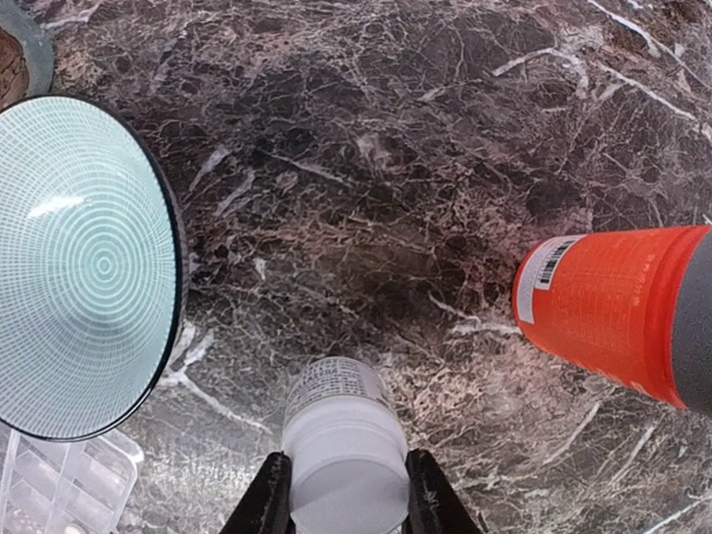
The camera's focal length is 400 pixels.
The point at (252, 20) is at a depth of 15.5cm.
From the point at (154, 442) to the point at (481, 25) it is 24.8cm.
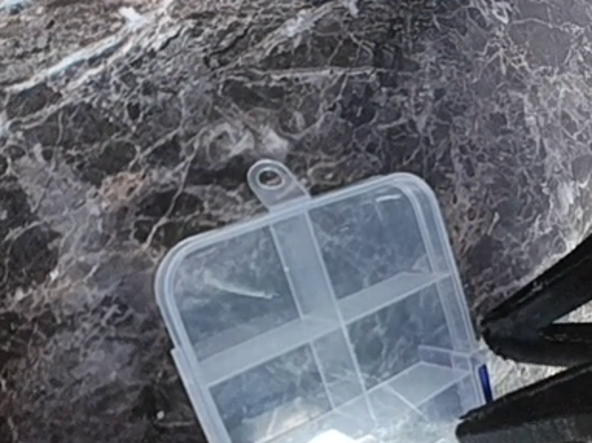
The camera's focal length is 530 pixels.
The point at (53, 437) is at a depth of 9.8cm.
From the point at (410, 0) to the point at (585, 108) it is 8.6cm.
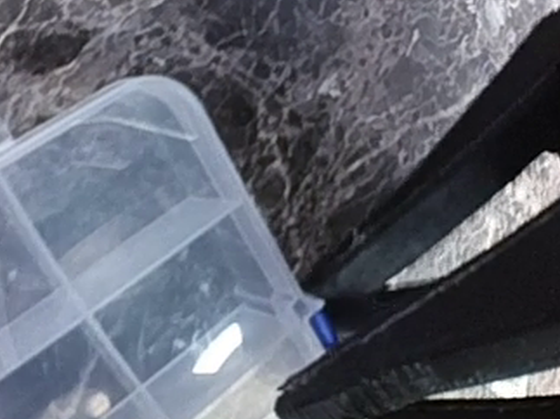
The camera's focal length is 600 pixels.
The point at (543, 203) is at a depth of 18.1cm.
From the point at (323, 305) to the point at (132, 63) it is 6.1cm.
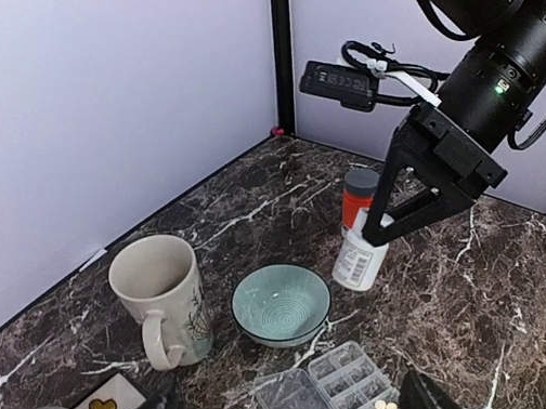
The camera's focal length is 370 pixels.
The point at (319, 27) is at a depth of 75.2cm.
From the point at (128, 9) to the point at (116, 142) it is 21.8cm.
